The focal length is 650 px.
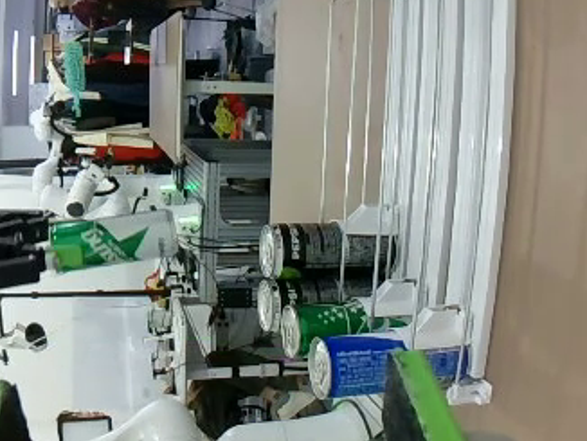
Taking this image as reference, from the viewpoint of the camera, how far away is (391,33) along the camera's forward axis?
2.290 ft

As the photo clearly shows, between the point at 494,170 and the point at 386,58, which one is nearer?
the point at 494,170

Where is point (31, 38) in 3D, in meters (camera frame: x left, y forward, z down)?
(2.946, 6.807, -2.070)

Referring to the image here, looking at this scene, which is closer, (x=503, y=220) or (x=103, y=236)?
(x=503, y=220)

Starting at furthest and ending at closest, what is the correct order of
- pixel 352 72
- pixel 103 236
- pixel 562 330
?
pixel 352 72 → pixel 103 236 → pixel 562 330

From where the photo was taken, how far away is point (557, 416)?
1.470 ft

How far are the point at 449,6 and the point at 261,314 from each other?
0.358 m

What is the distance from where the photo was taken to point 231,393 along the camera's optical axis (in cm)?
323.5

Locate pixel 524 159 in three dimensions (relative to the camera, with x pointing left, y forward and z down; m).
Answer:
(-0.182, 0.492, -0.047)

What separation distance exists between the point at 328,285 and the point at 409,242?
93mm

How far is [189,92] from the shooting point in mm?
2480

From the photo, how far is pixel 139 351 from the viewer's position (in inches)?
119.59

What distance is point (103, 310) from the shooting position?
10.635ft

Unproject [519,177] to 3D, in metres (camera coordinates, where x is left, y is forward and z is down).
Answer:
(-0.179, 0.498, -0.033)

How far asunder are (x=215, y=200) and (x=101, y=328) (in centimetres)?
104.3

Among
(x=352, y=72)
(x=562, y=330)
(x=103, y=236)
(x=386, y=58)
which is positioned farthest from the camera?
(x=352, y=72)

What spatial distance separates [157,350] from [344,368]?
2.622 metres

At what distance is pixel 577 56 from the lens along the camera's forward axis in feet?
1.391

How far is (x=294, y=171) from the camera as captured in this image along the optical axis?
1.055 metres

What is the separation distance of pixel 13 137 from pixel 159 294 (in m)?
3.826

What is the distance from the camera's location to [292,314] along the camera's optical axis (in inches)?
23.48

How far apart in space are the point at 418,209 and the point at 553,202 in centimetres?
19.9
